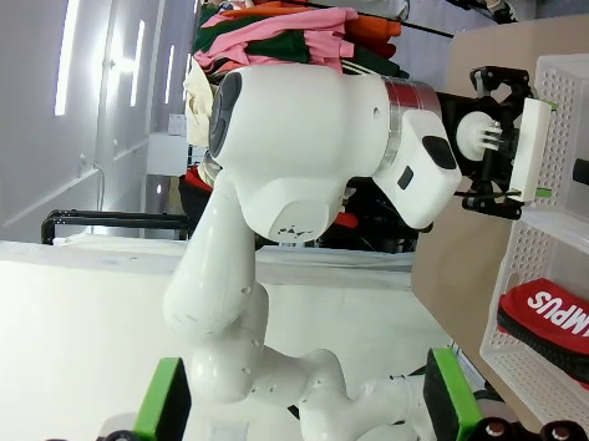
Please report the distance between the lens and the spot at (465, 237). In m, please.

Looks like 0.813 metres.

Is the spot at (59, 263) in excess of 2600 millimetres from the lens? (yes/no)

no

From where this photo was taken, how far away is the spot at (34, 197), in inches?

Close to 101.2 inches.

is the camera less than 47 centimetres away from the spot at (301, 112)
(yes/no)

yes

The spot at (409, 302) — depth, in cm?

Maybe 209.9 centimetres.

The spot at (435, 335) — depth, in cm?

218.0 centimetres from the camera.

